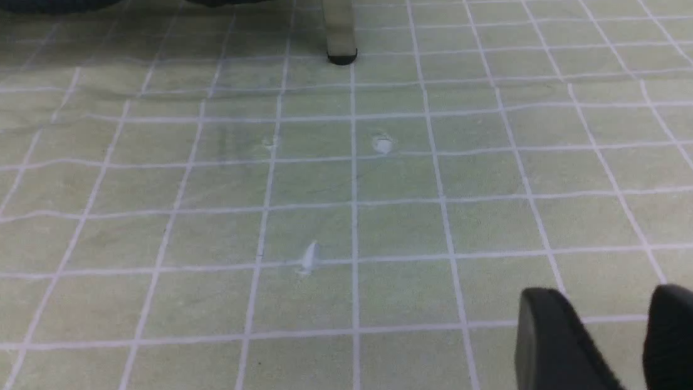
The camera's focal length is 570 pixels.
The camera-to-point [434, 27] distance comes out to 44.3 cm.
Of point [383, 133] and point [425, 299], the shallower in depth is point [425, 299].
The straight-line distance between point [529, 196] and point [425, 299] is 9.0 cm.
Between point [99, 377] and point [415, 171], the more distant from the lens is point [415, 171].
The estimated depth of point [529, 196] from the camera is 30.5 cm.
